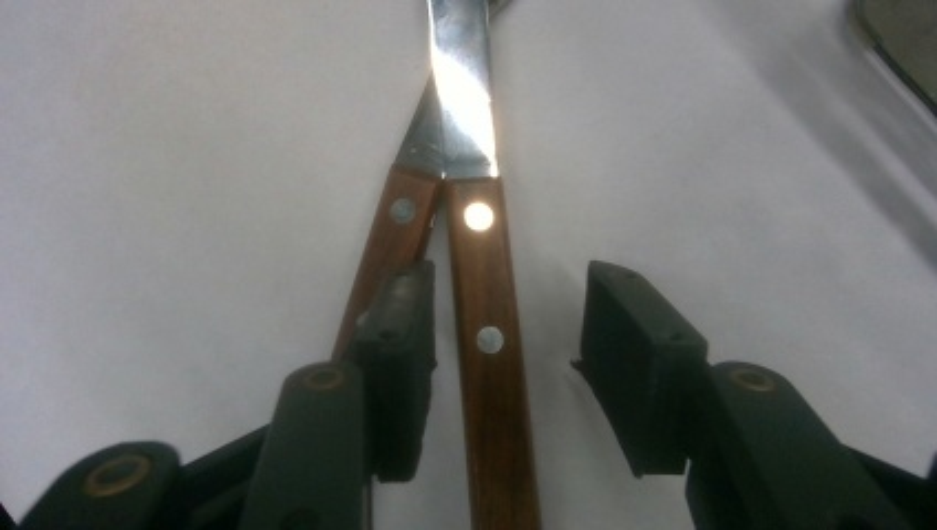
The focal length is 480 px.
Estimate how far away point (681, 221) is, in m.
0.12
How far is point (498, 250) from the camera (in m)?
0.11
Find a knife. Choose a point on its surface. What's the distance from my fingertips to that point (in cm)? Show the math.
Where the fingertips would meet: at (505, 293), depth ≈ 11.2 cm
Knife: at (498, 447), depth ≈ 10.8 cm
Forward = object depth - fingertip depth = 10.8 - 11.2 = -0.4 cm
Right of the fingertips ≈ -0.2 cm
Down from the fingertips ≈ 3.5 cm
Total distance = sqrt(forward^2 + right^2 + down^2) = sqrt((-0.4)^2 + (-0.2)^2 + 3.5^2) = 3.5 cm
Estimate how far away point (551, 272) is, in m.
0.12
